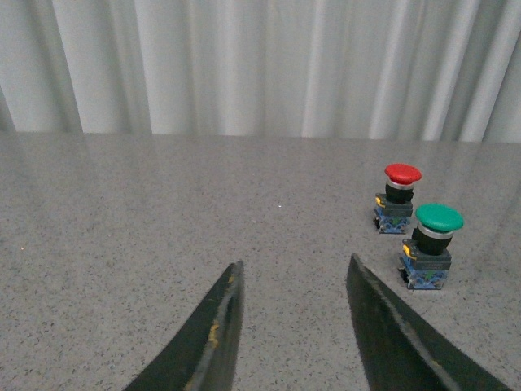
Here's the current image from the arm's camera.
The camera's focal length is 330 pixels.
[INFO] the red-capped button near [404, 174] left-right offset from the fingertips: 14.6 cm right
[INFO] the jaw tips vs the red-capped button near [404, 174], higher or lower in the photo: lower
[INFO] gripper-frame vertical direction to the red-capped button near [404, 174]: down
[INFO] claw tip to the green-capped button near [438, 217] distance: 21.8 cm
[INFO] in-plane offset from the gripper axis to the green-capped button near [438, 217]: 14.0 cm right, then 7.8 cm down
